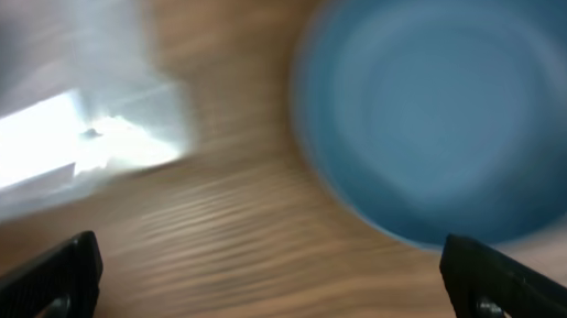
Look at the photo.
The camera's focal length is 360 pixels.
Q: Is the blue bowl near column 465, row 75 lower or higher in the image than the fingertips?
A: The blue bowl near column 465, row 75 is higher in the image.
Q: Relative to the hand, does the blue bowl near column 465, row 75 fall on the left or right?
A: Right, no doubt.
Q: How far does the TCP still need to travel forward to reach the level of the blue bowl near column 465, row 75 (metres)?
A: 0.185 metres ahead.
